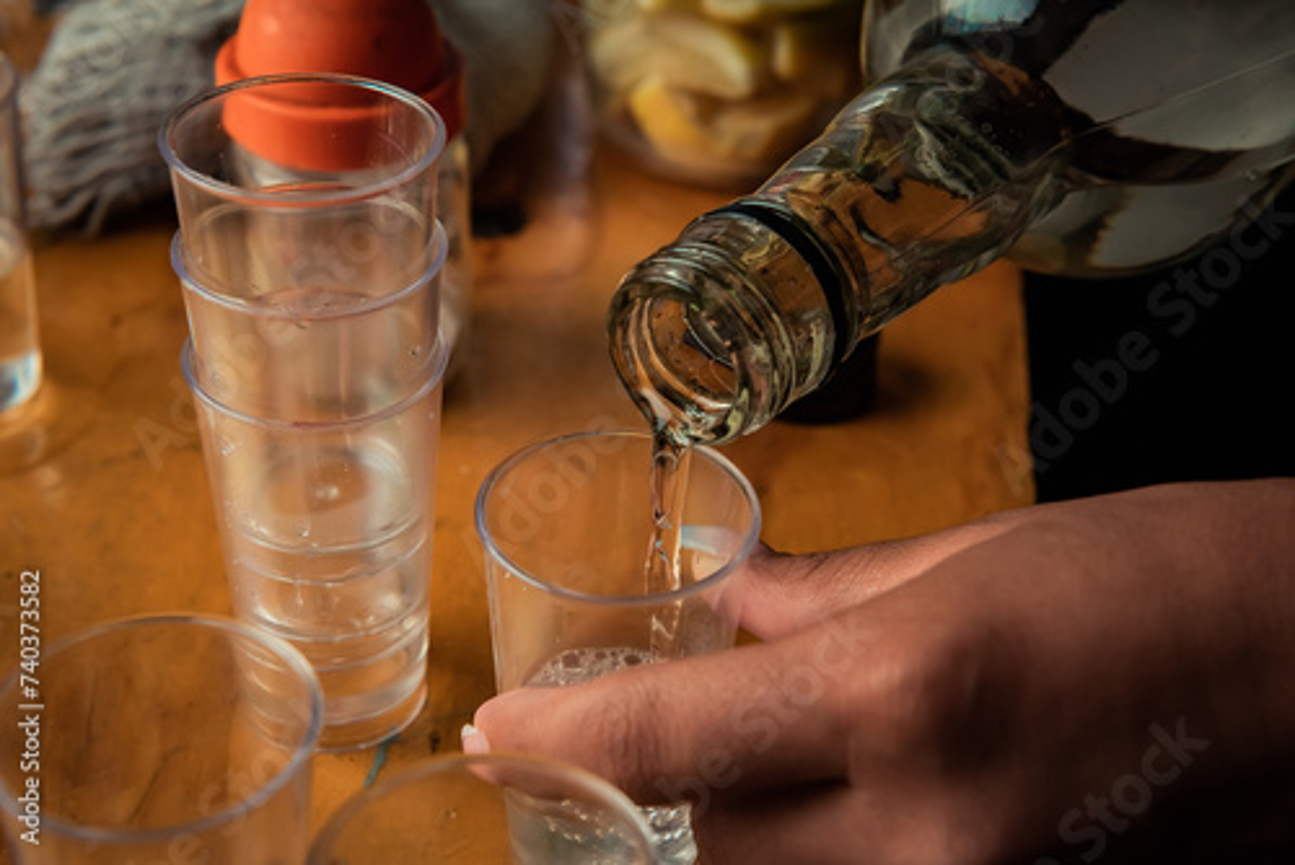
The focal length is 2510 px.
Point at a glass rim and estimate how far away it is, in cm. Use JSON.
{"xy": [301, 195], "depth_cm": 38.7}
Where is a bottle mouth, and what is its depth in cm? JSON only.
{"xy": [685, 353], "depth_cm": 39.7}
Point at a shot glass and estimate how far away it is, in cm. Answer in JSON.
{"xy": [332, 542], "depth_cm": 41.0}
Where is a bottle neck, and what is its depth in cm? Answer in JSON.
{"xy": [832, 247], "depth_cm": 37.4}
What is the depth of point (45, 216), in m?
0.529
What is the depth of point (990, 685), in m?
0.349
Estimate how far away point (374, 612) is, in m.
0.414
